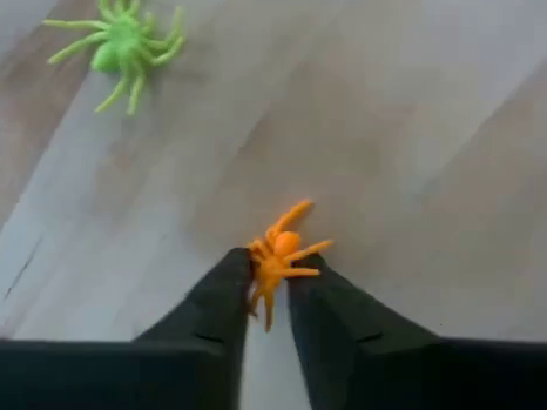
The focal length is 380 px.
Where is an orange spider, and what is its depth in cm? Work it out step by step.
Location: (282, 251)
Opposite edges: (258, 238), (301, 276)
Apparent size = sqrt((301 - 258)^2 + (276 - 238)^2) = 57 px
Actual size ≈ 1.4 cm
Distance from the camera = focal length * actual size / apparent size = 380 * 1.4 / 57 = 9.3 cm
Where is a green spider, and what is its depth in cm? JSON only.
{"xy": [127, 46], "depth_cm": 7.6}
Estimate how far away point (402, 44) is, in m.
0.074
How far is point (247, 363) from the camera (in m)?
0.101
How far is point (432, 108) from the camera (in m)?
0.077
